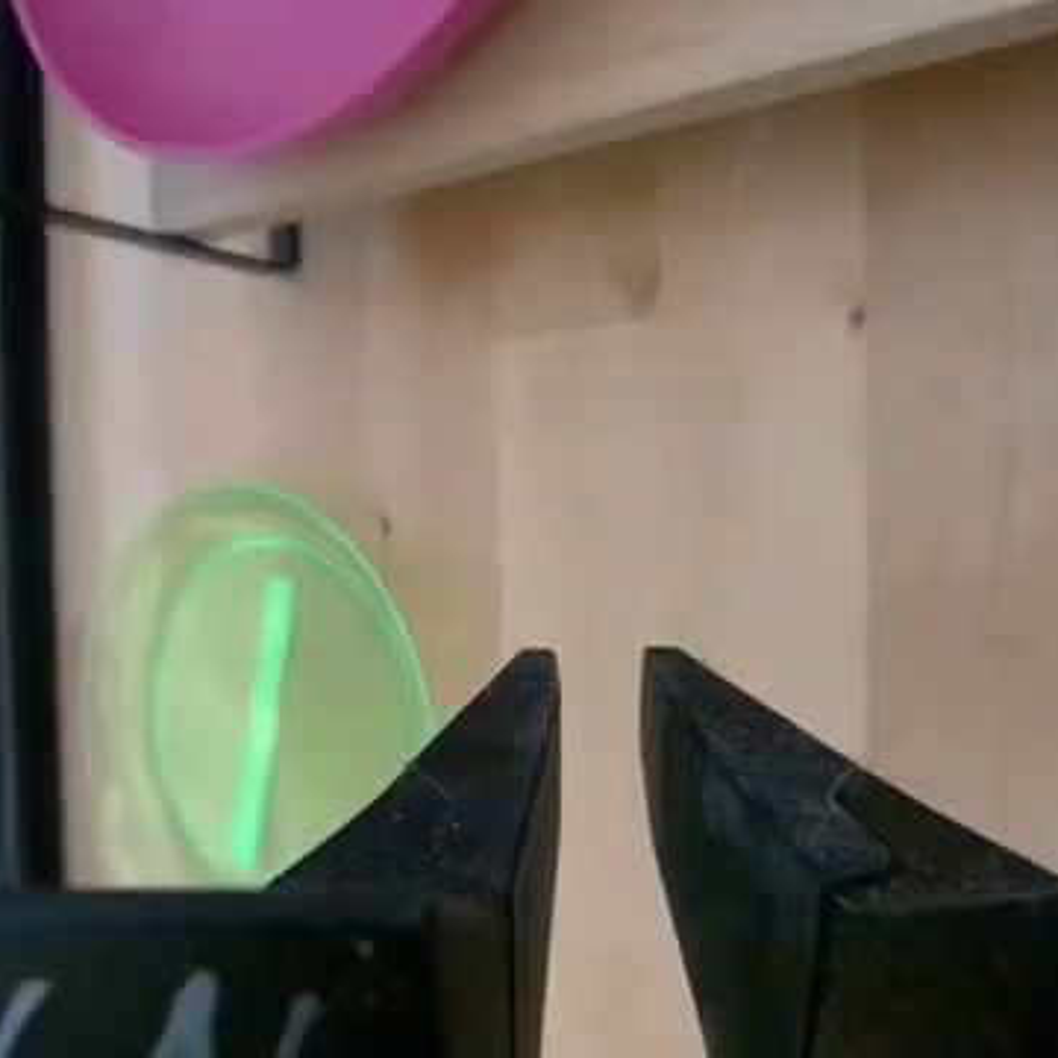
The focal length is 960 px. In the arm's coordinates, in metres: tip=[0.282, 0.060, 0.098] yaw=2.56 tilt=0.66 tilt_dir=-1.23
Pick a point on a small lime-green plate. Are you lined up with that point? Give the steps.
Small lime-green plate: pixel (251, 692)
Going straight down, the gripper lands at: (840, 641)
Error right in the image ~ -0.185 m
Error up in the image ~ -0.024 m
Image right, in the arm's axes = (cos(yaw), sin(yaw)) = (cos(2.56), sin(2.56)) = (-0.836, 0.549)
Image up, in the arm's axes = (-sin(yaw), cos(yaw)) = (-0.549, -0.836)
Move = error right * image right + error up * image up = -0.185 * (-0.836, 0.549) + (-0.024) * (-0.549, -0.836) = (0.168, -0.082) m
Target = tip + move = (0.282, 0.060) + (0.168, -0.082) = (0.450, -0.022) m
Length of the move = sqrt(0.168**2 + (-0.082)**2) = 0.187 m
Lined up (within 0.02 m)? 0.187 >= 0.02, so no
